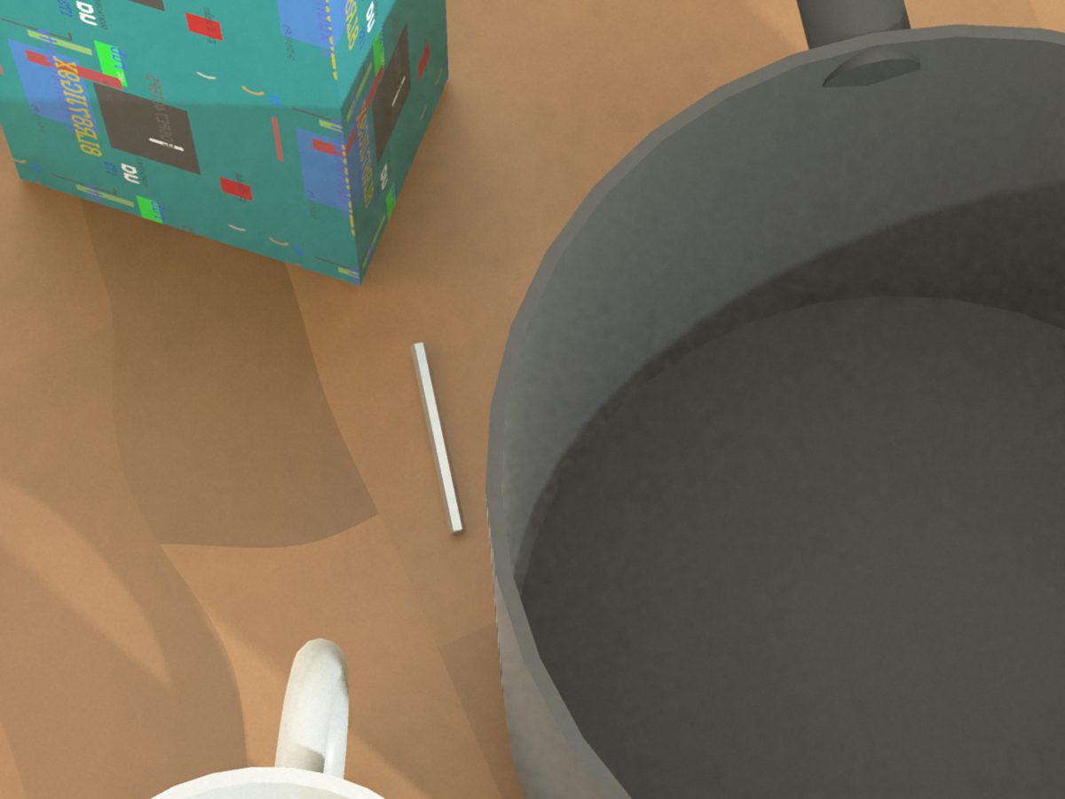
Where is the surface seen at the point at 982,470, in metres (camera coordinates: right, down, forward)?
(0.107, 0.017, 0.590)

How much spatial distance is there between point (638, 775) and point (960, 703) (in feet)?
0.248

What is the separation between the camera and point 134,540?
0.585m

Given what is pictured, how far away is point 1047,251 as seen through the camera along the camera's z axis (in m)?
0.580

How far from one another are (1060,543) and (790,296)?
8.7cm

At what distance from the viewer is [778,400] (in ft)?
1.959

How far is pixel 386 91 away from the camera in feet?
1.884

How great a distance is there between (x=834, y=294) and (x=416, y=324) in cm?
10.2

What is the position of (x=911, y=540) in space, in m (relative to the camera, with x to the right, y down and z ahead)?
(0.089, 0.033, 0.583)

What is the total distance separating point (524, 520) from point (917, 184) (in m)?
0.117

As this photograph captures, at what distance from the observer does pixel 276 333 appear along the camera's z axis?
608 millimetres

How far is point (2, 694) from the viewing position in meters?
0.569

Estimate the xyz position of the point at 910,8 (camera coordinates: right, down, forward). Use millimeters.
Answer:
(98, -102, 649)

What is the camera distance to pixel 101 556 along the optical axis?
0.583 metres

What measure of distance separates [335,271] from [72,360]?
67 millimetres

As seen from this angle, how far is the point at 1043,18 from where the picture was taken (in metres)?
0.648

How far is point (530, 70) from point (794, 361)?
0.106 meters

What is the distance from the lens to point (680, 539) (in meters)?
0.582
